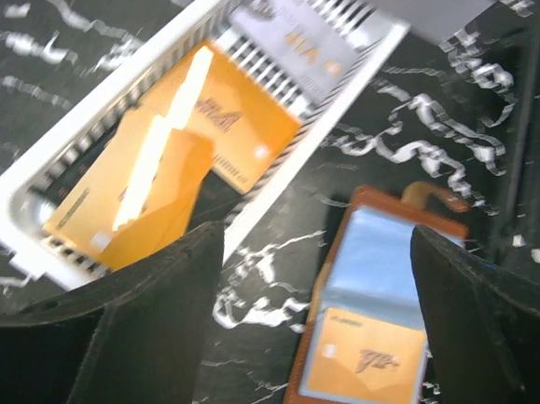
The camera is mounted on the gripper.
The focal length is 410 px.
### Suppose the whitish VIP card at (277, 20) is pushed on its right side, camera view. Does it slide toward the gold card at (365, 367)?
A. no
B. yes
A

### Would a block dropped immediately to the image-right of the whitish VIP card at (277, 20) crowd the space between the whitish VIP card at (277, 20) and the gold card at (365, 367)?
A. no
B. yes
B

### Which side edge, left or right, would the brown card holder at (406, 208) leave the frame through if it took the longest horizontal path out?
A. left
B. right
A

